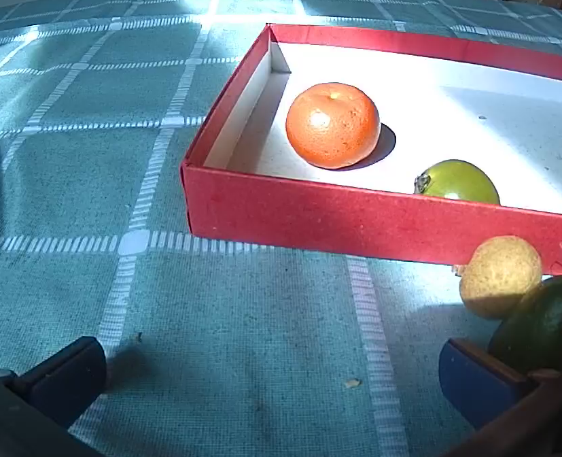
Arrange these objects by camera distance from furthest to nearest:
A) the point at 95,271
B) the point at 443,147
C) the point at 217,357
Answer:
1. the point at 443,147
2. the point at 95,271
3. the point at 217,357

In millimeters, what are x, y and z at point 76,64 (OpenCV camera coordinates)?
(-162, -130, 365)

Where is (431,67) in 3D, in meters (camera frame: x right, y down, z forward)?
(0.101, -0.108, 0.319)

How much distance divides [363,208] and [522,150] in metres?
0.142

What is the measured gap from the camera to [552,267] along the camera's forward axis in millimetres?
179

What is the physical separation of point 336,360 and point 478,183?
8.7 centimetres

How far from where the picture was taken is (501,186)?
0.770ft

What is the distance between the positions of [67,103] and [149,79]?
61 millimetres

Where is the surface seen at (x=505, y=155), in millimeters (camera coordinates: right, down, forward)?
(124, -40, 258)

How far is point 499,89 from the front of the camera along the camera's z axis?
31.7 centimetres

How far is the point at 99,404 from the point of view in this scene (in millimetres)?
142

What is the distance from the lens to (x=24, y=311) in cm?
16.9

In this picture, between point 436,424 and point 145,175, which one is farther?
point 145,175

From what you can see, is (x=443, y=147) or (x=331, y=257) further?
(x=443, y=147)

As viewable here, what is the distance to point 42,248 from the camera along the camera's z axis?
197 millimetres

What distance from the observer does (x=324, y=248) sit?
7.66 inches

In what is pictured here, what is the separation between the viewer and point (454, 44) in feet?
1.024

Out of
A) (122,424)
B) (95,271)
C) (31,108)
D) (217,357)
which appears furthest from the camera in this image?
(31,108)

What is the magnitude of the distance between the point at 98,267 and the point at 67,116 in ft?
0.471

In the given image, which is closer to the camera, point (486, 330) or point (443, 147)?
point (486, 330)

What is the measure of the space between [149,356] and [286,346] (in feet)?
0.146

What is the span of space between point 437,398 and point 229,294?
0.266 feet

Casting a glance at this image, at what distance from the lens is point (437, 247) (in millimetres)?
184
